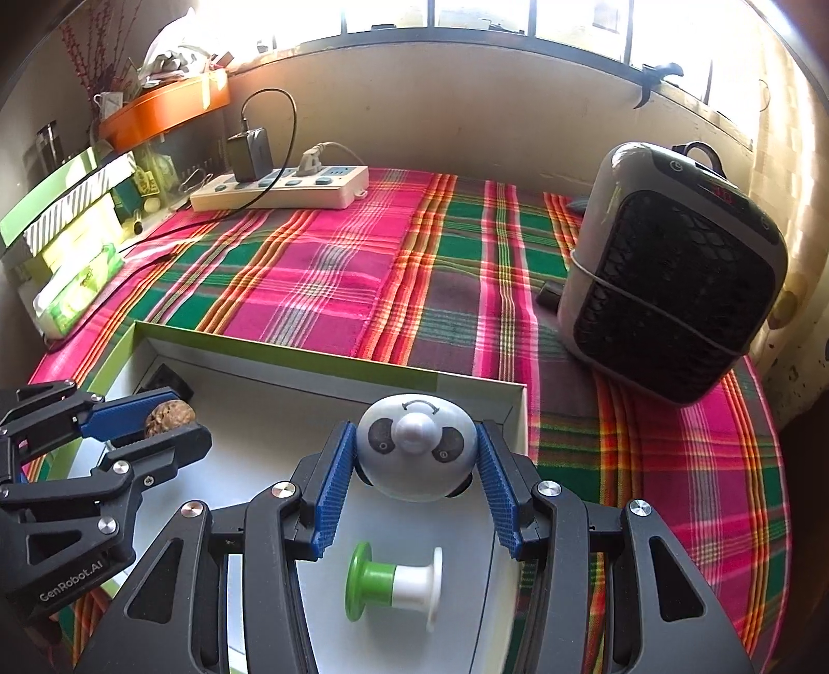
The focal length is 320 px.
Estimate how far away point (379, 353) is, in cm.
18.1
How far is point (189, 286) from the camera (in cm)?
22.9
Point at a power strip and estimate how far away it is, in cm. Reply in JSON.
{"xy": [332, 188], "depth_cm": 29.0}
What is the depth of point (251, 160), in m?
0.301
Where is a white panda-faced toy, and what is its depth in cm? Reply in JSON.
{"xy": [415, 443], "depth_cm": 10.3}
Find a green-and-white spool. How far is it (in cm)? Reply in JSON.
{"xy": [413, 588], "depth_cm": 8.2}
